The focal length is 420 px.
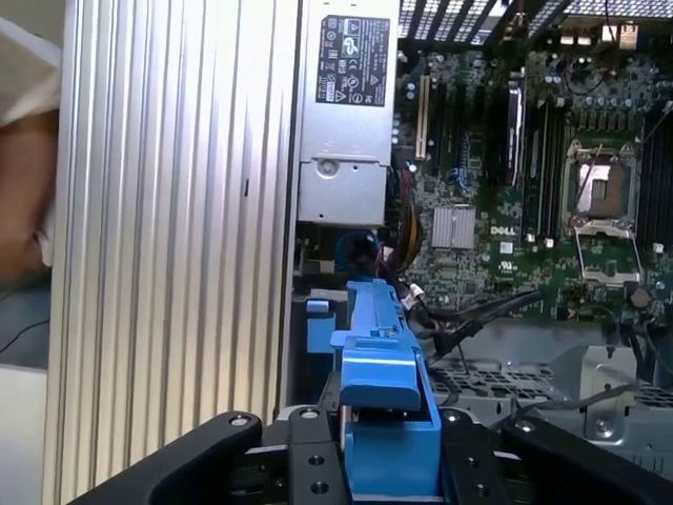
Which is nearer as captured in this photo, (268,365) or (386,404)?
(386,404)

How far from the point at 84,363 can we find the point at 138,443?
0.111 meters

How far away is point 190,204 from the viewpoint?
0.470 meters

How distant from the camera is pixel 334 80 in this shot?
0.297 metres

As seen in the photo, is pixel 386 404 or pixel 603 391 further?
pixel 603 391

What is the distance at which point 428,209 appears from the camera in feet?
1.452

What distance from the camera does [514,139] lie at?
36.8 centimetres

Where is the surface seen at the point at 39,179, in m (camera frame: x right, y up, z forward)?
(-0.436, 0.114, 0.601)

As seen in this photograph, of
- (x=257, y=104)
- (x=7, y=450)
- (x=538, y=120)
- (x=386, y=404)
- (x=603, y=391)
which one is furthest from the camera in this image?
(x=7, y=450)

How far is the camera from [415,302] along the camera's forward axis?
1.187ft

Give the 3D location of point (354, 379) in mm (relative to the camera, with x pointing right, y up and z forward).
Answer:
(5, -31, 106)

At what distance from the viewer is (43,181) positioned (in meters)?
0.604

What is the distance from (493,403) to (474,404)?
17 millimetres

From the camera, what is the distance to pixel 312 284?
354 millimetres

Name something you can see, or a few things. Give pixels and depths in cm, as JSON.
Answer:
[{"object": "cage", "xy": [506, 379], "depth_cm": 42.8}, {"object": "blue bracket", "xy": [381, 368], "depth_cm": 10.8}]

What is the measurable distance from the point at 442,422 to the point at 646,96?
487 mm

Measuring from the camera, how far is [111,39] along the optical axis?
1.536ft

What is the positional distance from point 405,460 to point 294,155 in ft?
0.773
